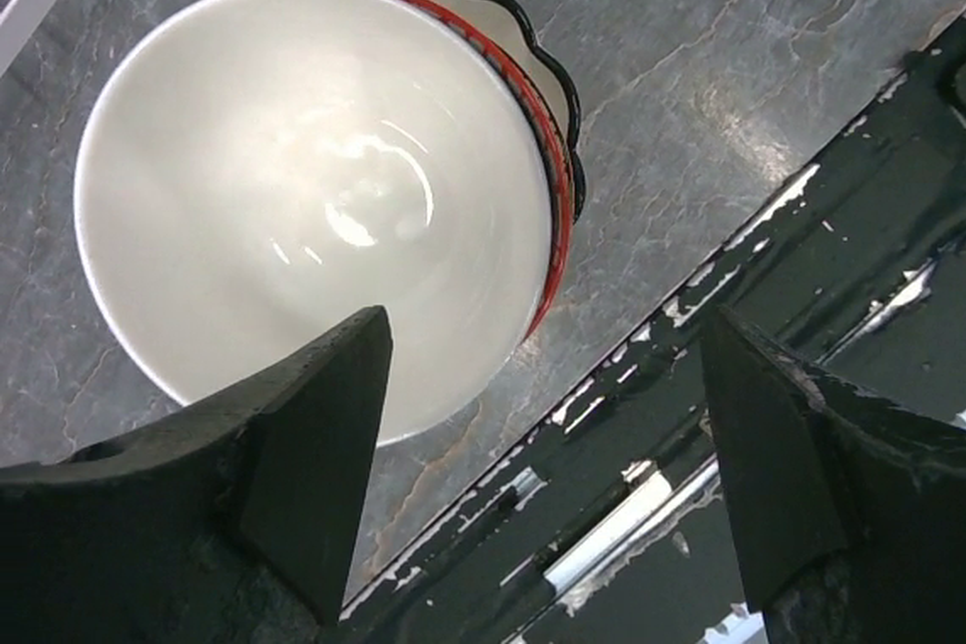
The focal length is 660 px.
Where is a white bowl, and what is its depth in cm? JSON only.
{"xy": [302, 156], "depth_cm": 18.3}
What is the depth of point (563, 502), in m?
0.284
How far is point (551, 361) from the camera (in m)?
0.279
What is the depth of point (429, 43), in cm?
15.3
